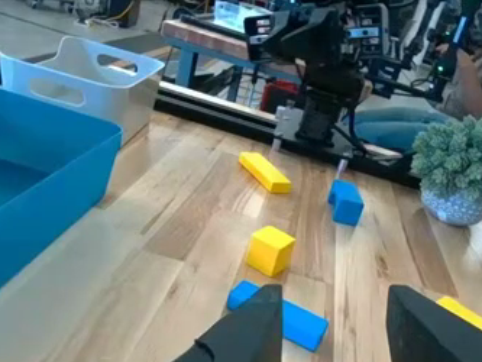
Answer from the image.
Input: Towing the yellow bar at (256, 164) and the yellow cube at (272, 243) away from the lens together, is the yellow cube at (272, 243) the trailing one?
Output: Yes.
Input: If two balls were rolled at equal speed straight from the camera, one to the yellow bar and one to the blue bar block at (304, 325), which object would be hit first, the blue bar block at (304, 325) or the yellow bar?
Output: The blue bar block.
